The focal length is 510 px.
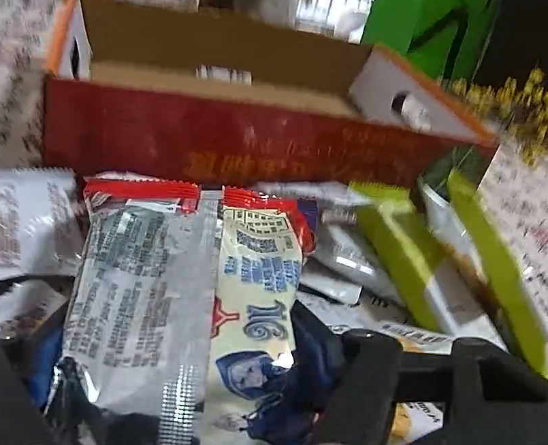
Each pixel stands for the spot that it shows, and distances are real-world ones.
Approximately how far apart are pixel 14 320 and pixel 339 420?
0.537 feet

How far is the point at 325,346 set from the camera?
0.376ft

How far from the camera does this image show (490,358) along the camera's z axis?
9.5 cm

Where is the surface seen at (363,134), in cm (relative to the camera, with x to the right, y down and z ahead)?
(5.9, -5.6, 32.3)

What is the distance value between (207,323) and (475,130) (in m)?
0.340

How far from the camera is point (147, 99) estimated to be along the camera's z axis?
267 millimetres

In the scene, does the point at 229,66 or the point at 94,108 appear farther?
the point at 229,66

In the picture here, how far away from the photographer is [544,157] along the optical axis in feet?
2.098

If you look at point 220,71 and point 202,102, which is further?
point 220,71

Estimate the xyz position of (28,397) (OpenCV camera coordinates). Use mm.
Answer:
(-38, 29, 71)

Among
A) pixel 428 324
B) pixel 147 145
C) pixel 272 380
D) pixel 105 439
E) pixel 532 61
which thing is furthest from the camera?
pixel 532 61

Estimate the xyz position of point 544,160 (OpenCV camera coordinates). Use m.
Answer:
(0.377, -0.076, 0.626)

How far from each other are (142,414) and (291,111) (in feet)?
0.736

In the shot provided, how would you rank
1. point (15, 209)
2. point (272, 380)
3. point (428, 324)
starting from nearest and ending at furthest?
point (272, 380) → point (15, 209) → point (428, 324)

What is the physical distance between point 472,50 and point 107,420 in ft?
2.481

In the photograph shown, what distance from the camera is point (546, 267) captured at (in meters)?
0.388

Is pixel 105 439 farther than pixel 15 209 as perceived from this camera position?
No

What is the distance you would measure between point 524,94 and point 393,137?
36.3cm

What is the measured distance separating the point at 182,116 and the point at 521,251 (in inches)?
11.88

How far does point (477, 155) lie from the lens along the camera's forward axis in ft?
1.207

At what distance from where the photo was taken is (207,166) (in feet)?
1.011

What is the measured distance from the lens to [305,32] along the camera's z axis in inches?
19.85

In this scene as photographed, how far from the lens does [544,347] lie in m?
0.247
